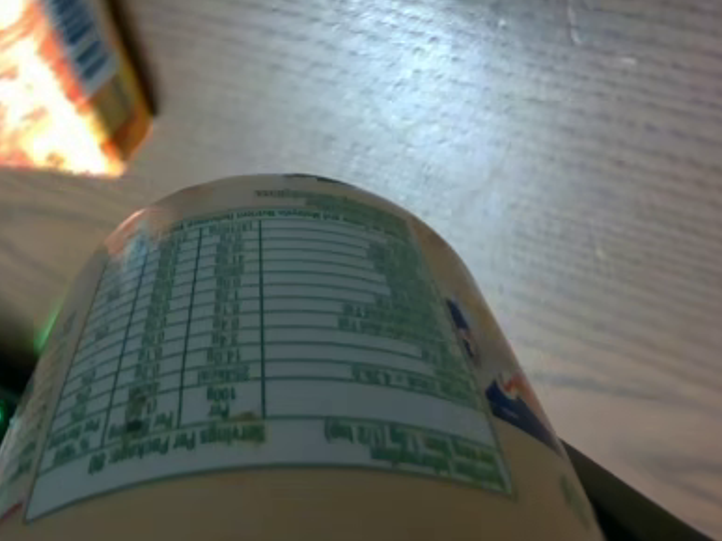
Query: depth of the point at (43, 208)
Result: ~9.2 inches
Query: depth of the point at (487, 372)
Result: ~2.8 inches
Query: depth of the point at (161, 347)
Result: ~2.4 inches
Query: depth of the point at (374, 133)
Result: ~6.4 inches
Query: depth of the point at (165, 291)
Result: ~2.6 inches
